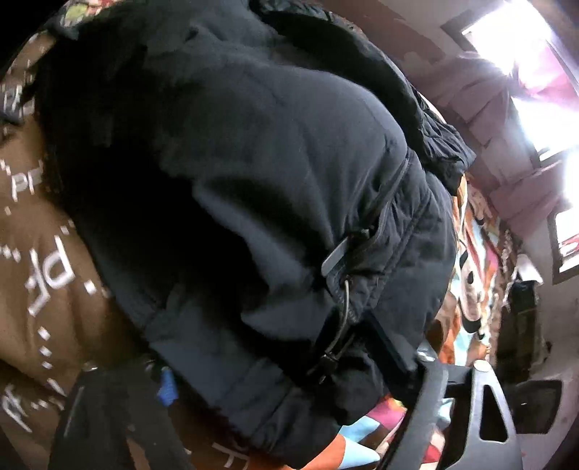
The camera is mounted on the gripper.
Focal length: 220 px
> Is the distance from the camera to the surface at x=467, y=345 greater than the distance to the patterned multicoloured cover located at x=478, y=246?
No
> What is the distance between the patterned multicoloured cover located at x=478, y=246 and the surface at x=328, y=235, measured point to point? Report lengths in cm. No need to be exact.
That's roughly 77 cm.
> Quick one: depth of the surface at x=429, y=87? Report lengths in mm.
679 mm or so.
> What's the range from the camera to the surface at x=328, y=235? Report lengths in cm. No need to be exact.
10 cm or so.
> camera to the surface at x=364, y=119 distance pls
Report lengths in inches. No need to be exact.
It's 5 in away.
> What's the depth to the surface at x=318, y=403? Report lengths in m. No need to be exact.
About 0.09 m from the camera.
